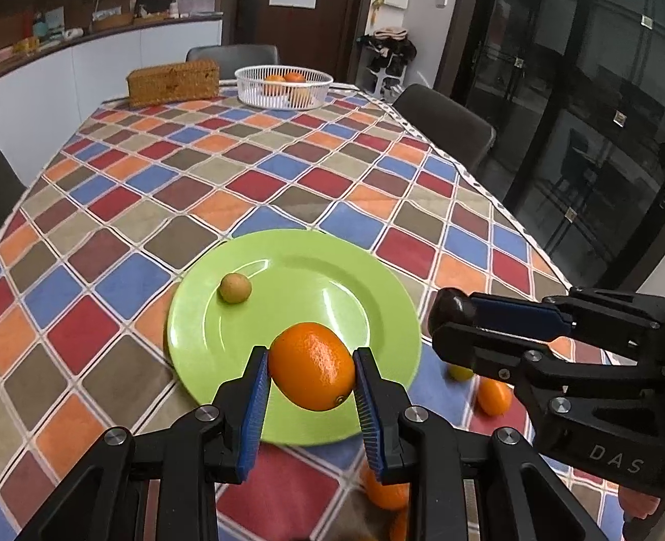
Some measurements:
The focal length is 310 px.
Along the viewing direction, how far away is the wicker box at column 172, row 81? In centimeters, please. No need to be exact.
63cm
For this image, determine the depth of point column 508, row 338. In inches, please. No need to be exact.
4in
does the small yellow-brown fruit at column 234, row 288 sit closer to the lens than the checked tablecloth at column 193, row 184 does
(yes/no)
yes
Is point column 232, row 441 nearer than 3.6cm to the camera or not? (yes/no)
no
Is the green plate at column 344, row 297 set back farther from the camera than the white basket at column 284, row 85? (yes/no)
no
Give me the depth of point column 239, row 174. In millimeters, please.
445mm
